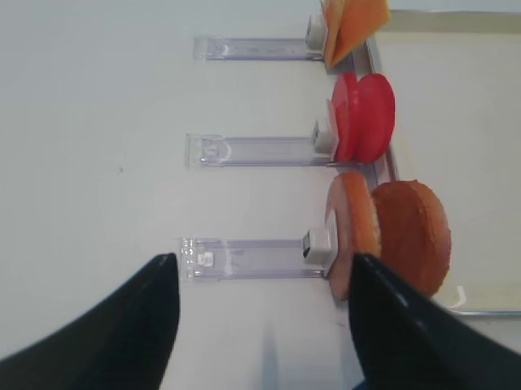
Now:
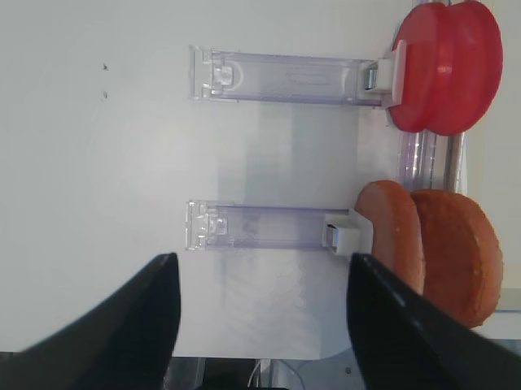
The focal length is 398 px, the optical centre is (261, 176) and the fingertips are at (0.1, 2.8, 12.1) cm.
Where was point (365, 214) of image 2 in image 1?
[329, 208]
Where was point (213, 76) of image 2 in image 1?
[203, 152]
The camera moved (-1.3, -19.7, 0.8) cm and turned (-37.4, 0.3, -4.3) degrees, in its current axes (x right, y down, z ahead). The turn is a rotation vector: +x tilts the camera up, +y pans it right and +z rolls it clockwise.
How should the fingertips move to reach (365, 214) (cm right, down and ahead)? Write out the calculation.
In image 1: (329, 208)
Lens distortion: small
Without the rotation = (329, 208) rotated by (37.4, -0.3, 4.3) degrees = (347, -73)
Shift in y = -73 - 214 = -287 px
Pixels from centre = -73 - 176 = -249 px
Depth = (focal length * move down - pixels from centre * move ahead) / shift = (398 * (-19.7) - (-249) * 0.8) / (-287) = (-7840.6 - (-199.2)) / (-287) = -7641.4 / (-287) = 26.6 cm
Right of the camera = (x - centre x) * depth / focal length = (365 - 261) * 26.6 / 398 = 7.0 cm
Down from the camera = (y - centre y) * depth / focal length = (214 - 176) * 26.6 / 398 = 2.5 cm
From the fingertips = (right, down, depth) - fingertips = (7.0, 2.5, 26.6) - (0.1, 2.8, 12.1) = (6.9, -0.3, 14.5) cm
Between the fingers? no
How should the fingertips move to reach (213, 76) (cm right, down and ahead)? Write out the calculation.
In image 1: (203, 152)
Lens distortion: small
Without the rotation = (203, 152) rotated by (37.4, -0.3, 4.3) degrees = (196, -175)
Shift in y = -175 - 76 = -251 px
Pixels from centre = -175 - 176 = -351 px
Depth = (focal length * move down - pixels from centre * move ahead) / shift = (398 * (-19.7) - (-351) * 0.8) / (-251) = (-7840.6 - (-280.8)) / (-251) = -7559.8 / (-251) = 30.1 cm
Right of the camera = (x - centre x) * depth / focal length = (213 - 261) * 30.1 / 398 = -3.6 cm
Down from the camera = (y - centre y) * depth / focal length = (76 - 176) * 30.1 / 398 = -7.6 cm
From the fingertips = (right, down, depth) - fingertips = (-3.6, -7.6, 30.1) - (0.1, 2.8, 12.1) = (-3.7, -10.4, 18.0) cm
Between the fingers? no
